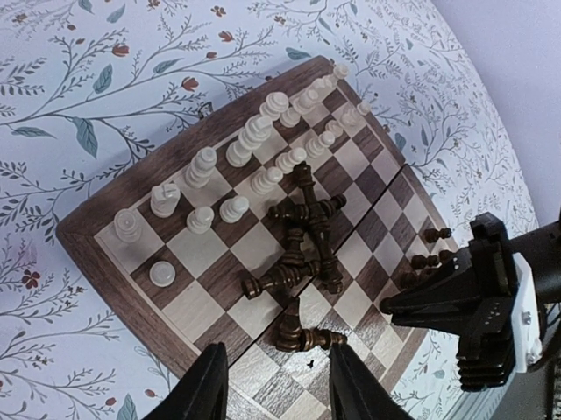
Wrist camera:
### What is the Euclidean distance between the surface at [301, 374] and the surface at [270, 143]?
178 mm

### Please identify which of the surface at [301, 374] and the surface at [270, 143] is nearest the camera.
the surface at [301, 374]

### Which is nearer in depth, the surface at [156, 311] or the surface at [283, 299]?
the surface at [156, 311]

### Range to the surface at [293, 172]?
232 mm

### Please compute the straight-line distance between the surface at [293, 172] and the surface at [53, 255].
190 mm

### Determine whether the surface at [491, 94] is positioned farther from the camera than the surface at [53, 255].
yes

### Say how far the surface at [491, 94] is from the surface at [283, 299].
706 mm

